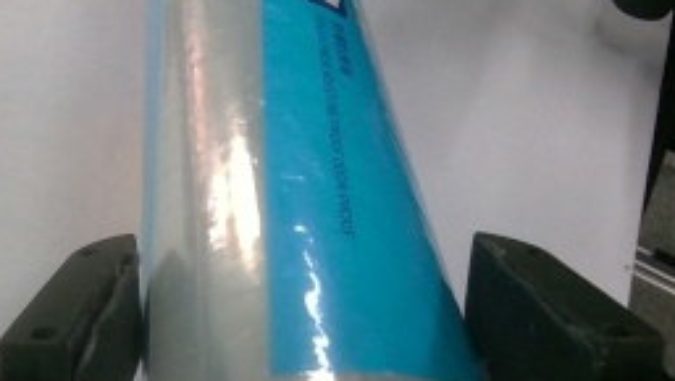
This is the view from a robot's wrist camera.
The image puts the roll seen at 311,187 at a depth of 8.3 cm.
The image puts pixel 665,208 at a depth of 158.8 cm.
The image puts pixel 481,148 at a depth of 21.4 cm.
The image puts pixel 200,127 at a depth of 9.2 cm.
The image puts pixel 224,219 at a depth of 8.0 cm.
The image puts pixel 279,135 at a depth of 8.8 cm.
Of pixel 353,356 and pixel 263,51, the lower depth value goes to pixel 353,356.
